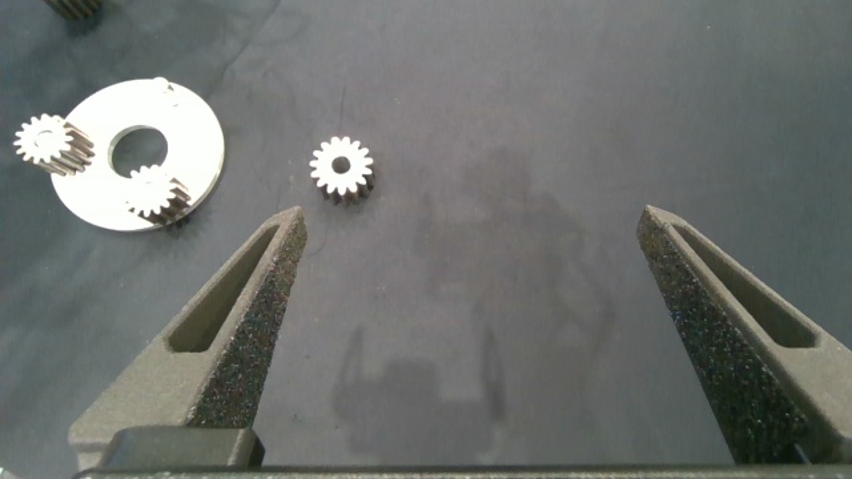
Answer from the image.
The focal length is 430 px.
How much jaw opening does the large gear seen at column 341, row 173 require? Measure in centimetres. 4.8 centimetres
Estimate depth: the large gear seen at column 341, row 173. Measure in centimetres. 37.2 centimetres
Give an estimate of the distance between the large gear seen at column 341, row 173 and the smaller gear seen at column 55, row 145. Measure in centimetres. 22.1 centimetres
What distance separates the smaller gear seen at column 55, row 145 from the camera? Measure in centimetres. 33.6 centimetres
